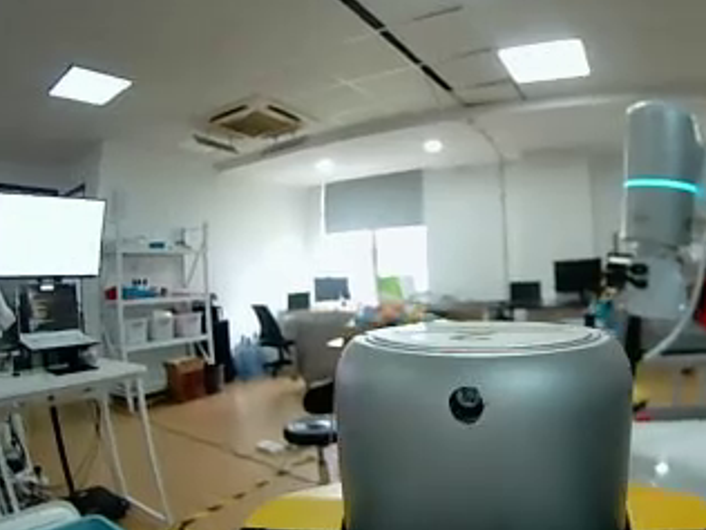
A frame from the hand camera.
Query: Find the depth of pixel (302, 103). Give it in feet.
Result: 13.4
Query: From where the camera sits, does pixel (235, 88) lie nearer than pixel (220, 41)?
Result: nope
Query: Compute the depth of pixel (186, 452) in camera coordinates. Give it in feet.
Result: 9.3
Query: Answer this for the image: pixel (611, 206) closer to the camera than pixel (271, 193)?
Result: yep
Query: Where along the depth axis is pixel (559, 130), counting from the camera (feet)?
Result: 13.9
